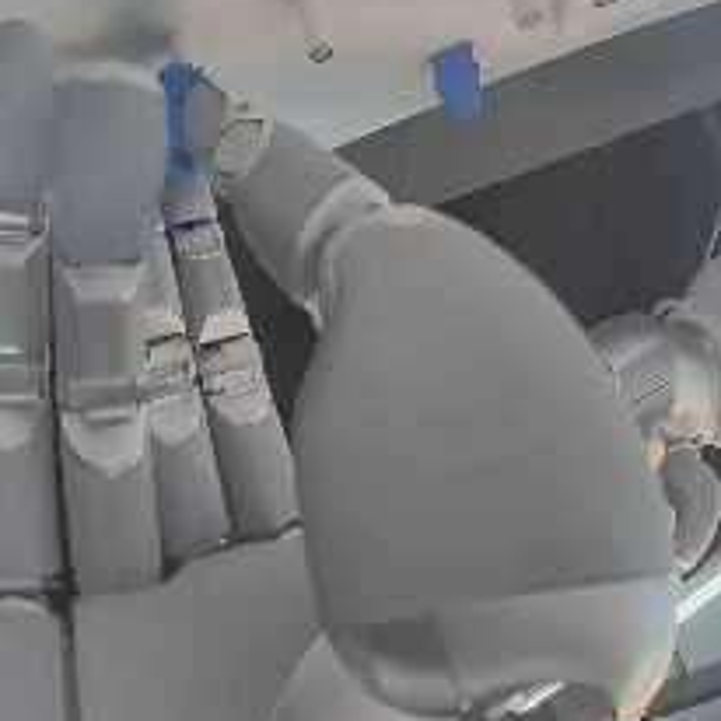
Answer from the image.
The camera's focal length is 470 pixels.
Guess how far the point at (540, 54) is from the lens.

It's roughly 212 millimeters from the lens.

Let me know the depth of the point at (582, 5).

The point at (582, 5) sits about 152 millimeters away.

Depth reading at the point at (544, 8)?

Depth: 163 millimeters.

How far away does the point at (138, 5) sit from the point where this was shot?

I'd estimate 99 millimeters.

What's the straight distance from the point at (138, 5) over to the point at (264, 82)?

roughly 71 millimeters

